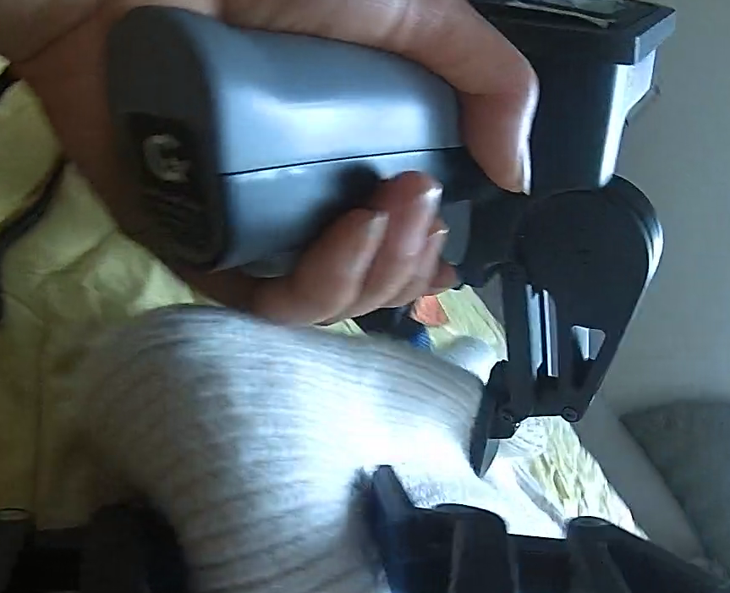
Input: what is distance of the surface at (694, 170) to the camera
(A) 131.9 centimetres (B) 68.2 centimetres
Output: (A)
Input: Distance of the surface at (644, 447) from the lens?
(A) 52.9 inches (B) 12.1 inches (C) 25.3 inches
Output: (A)
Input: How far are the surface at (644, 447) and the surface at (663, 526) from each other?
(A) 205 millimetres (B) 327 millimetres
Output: (A)
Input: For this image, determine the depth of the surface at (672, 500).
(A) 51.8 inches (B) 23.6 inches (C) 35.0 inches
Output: (A)
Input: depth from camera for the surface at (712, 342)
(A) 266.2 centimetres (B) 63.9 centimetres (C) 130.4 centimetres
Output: (C)
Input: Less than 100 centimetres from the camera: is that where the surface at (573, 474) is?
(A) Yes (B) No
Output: (A)
